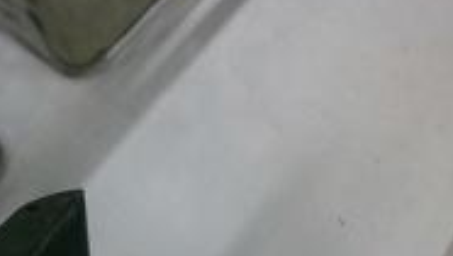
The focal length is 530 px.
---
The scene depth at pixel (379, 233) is 15.5 centimeters.
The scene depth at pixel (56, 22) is 15.7 centimeters.
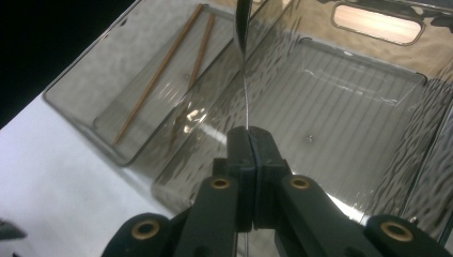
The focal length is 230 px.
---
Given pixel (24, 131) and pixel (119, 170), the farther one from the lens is pixel (24, 131).
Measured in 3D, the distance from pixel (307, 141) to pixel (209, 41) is 20.0 centimeters.
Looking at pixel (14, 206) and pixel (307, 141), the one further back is pixel (14, 206).
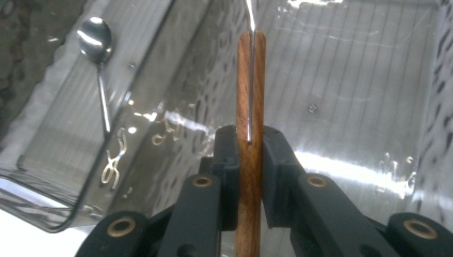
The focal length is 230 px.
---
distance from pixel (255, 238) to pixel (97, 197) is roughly 8.7 centimeters
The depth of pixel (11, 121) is 23.2 centimeters.
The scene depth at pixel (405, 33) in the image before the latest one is 22.8 centimeters.
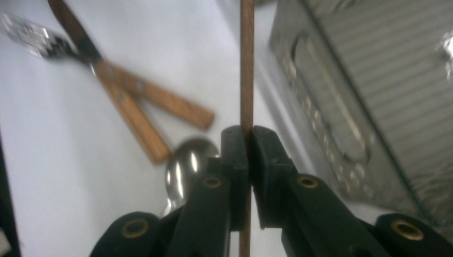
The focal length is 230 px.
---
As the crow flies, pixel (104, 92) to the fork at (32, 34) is 8.9 centimeters.
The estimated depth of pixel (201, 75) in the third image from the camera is 15.4 centimeters.
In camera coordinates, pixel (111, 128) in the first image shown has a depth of 17.2 centimeters.
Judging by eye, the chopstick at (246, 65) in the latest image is 8.7 centimeters from the camera.
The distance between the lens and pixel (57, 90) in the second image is 26.2 centimeters.
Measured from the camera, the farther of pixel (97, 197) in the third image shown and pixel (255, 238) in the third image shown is pixel (97, 197) in the third image shown.
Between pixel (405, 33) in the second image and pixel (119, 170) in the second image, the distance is 34.2 centimeters.
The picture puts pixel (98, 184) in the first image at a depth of 16.3 centimeters.
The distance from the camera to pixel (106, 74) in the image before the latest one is 23.4 centimeters.
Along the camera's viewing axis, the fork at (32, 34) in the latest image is 20.6 centimeters out.
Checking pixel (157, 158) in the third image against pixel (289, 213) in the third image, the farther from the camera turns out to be pixel (157, 158) in the third image.
